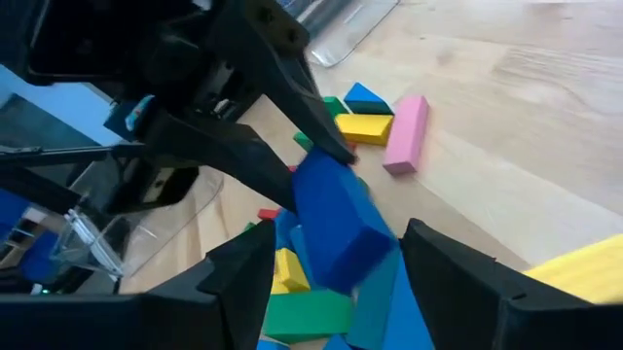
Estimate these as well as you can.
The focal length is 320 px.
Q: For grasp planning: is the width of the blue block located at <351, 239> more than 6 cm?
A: No
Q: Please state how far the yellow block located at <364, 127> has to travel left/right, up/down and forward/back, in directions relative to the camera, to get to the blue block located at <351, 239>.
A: Left by 3.7 cm; down by 6.4 cm; back by 21.1 cm
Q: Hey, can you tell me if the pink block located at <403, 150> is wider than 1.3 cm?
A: Yes
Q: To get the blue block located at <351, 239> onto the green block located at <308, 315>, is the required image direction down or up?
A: Down
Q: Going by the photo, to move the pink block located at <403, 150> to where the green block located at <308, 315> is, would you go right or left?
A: Left
